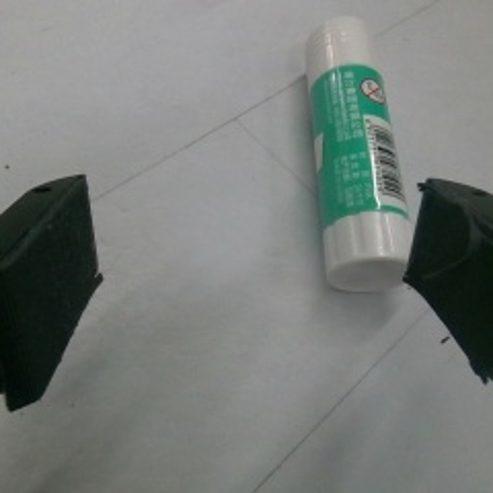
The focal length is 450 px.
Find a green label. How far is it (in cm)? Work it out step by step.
Position in the image: (358, 173)
Edge pixels: (317, 148), (390, 139)
Span in the image = sqrt((390 - 317)^2 + (148 - 139)^2) = 74 px
Real span ≈ 2.2 cm
Depth = focal length * real span / span in the image = 450 * 2.2 / 74 = 13.4 cm
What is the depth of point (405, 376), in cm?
12.7
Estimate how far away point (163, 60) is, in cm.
17.3
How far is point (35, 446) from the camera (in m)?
0.109
